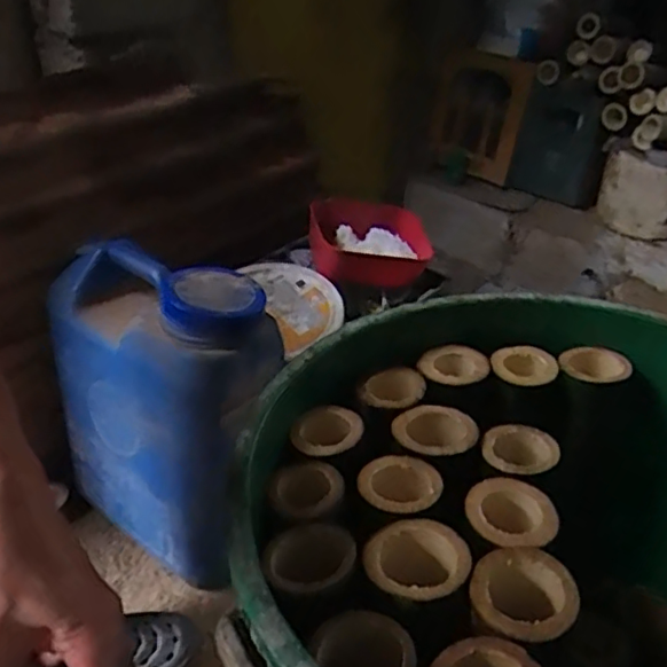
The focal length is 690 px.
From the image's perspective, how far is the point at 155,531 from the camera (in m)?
0.955

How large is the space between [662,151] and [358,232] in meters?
1.183

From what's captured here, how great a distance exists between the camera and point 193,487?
0.860 meters

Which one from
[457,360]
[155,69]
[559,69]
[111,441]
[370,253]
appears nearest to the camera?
[457,360]

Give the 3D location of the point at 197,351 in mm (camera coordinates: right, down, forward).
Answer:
(-154, 20, 784)

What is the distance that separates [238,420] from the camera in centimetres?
75.6

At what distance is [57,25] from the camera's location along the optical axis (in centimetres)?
117.9

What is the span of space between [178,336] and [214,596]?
39.5 centimetres

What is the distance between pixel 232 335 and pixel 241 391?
0.070 metres

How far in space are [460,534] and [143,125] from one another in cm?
74.5

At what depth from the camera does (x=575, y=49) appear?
2.391 metres

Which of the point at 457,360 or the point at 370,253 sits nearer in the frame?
the point at 457,360

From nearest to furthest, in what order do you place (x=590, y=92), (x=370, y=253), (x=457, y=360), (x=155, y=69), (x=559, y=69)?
(x=457, y=360)
(x=155, y=69)
(x=370, y=253)
(x=590, y=92)
(x=559, y=69)

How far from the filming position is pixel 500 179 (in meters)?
2.180

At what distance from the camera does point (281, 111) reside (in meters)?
1.350

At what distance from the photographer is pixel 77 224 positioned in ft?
3.259

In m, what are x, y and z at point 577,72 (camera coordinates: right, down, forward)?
(0.828, -0.887, 2.356)

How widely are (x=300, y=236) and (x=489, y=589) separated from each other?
0.947 m

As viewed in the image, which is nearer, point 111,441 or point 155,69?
point 111,441

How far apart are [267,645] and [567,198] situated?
206.7 centimetres

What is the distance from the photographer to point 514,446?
55.0 centimetres

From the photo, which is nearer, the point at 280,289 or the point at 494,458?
the point at 494,458

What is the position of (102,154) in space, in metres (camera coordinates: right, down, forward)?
(-0.322, -0.250, 0.966)
